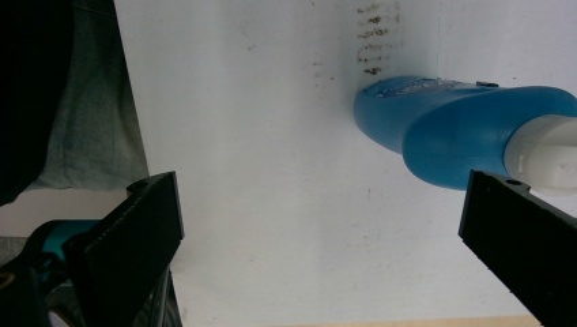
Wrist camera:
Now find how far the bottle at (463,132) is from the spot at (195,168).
approx. 25.8cm

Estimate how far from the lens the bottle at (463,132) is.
approx. 13.7cm

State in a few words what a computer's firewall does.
Filters network traffic

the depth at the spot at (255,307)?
approx. 37.5cm

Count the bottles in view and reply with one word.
One

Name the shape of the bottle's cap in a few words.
Short, rounded cylinder

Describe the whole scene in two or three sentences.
A blue bottle with a white cap lies on a pale, scuffed surface, with a few dark marks near it. Two black gripper fingers reach in from the left and right sides. Dark grey-green fabric is visible past the edge of the surface on the left.

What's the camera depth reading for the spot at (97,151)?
approx. 37.0cm

